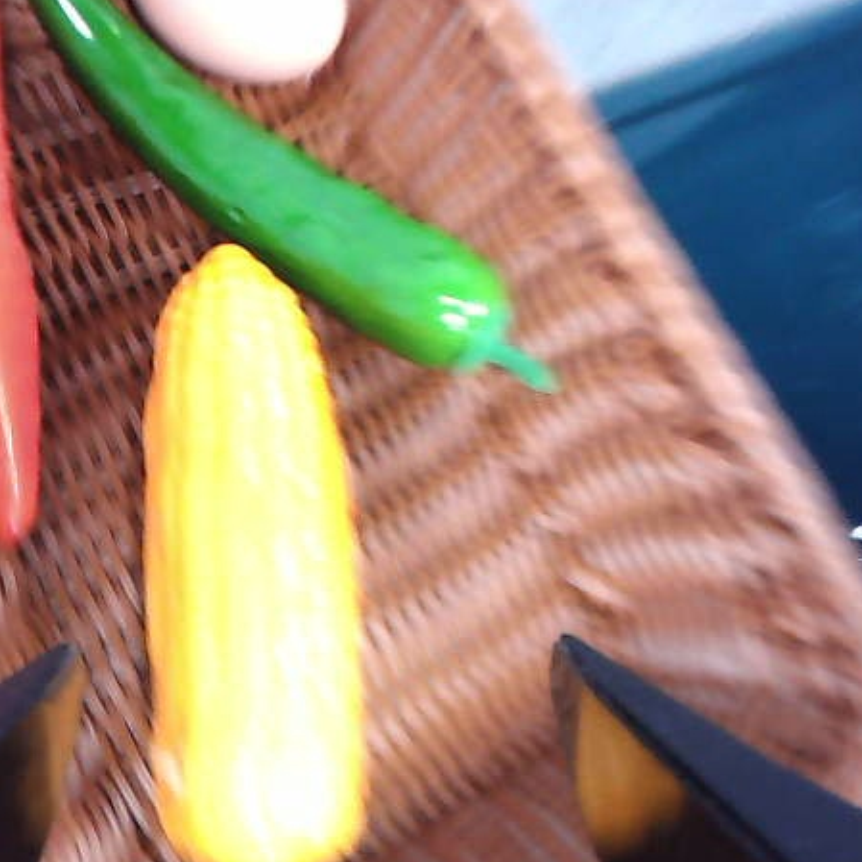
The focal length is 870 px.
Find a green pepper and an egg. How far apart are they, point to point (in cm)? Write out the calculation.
Green pepper: pixel (288, 206), depth ≈ 22.5 cm
Egg: pixel (244, 22), depth ≈ 22.8 cm
Gap in the image plane ≈ 5.0 cm
Depth gap = 22.8 - 22.5 = 0.3 cm
Total distance = sqrt(gap in the image plane^2 + depth gap^2) = sqrt(5.0^2 + 0.3^2) = 5.0 cm
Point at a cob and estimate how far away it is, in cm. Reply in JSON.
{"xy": [306, 763], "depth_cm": 17.3}
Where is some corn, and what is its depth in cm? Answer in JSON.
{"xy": [250, 590], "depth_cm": 18.0}
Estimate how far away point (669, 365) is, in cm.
20.6
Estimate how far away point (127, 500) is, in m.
0.23
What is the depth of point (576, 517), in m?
0.23
